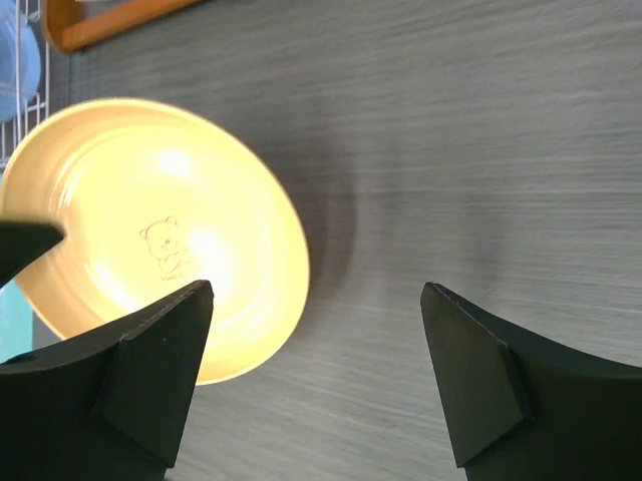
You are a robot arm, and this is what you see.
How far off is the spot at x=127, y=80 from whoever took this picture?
411 millimeters
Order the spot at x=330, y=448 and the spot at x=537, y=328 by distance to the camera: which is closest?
the spot at x=537, y=328
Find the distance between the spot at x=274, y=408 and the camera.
321 millimeters
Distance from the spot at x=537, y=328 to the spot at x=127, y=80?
438 millimeters
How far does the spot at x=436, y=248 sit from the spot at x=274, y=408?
186 millimeters
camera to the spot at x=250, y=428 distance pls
333 millimeters
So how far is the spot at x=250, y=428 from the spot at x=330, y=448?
77 millimeters
